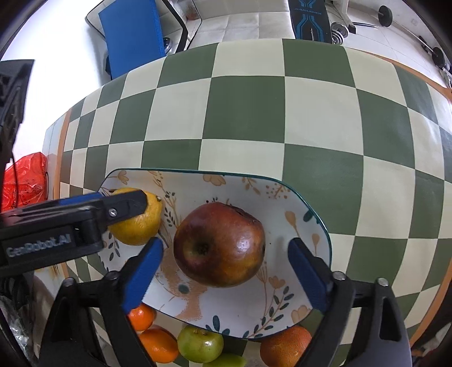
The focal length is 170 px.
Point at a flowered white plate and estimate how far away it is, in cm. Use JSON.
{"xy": [242, 192], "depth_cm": 13.6}
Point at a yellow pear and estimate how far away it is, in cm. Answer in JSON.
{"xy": [138, 229], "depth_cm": 13.3}
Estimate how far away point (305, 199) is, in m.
0.140
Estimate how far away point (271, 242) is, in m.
0.140
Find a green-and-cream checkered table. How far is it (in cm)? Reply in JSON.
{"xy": [245, 112], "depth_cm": 15.4}
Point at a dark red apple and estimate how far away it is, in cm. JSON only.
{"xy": [220, 245], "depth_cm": 9.6}
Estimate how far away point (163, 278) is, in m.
0.175
